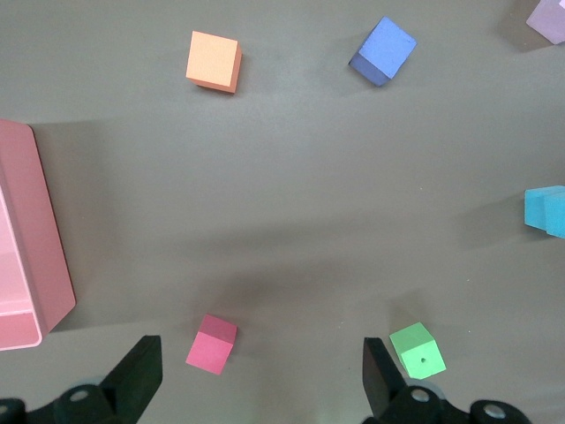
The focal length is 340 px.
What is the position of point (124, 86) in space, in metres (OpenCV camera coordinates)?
(-0.238, -0.192, 0.504)

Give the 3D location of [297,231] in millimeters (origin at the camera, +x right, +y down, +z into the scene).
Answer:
(19, 26, 560)

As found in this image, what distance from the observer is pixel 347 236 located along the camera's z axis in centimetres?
56.5

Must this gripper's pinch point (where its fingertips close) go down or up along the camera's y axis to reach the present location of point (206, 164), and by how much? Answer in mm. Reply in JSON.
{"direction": "up", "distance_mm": 142}

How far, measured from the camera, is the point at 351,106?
1.722 feet

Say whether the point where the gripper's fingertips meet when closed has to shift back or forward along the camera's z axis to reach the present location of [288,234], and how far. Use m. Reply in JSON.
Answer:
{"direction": "forward", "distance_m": 0.396}

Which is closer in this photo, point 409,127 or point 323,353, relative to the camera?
point 409,127

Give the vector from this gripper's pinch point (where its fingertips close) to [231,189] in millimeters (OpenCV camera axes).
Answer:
(-74, -104, 377)

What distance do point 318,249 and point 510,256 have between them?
0.336 metres

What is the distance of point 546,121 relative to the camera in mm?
542

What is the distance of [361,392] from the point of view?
62.5 cm

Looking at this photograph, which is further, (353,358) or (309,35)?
(353,358)

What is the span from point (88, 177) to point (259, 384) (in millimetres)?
454

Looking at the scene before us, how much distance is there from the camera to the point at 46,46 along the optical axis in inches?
19.25

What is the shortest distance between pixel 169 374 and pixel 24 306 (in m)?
0.262

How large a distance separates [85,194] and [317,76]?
0.403 m

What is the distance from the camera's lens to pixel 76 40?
48.9 centimetres

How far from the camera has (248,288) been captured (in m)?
0.575

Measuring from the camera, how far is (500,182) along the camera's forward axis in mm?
559

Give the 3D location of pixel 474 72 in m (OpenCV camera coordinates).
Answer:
(0.292, -0.220, 0.523)

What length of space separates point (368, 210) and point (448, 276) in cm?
18.7

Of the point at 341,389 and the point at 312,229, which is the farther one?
the point at 341,389

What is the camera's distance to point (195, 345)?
527mm

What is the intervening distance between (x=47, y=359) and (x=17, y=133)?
38.4 centimetres

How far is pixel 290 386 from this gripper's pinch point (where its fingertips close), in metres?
0.515
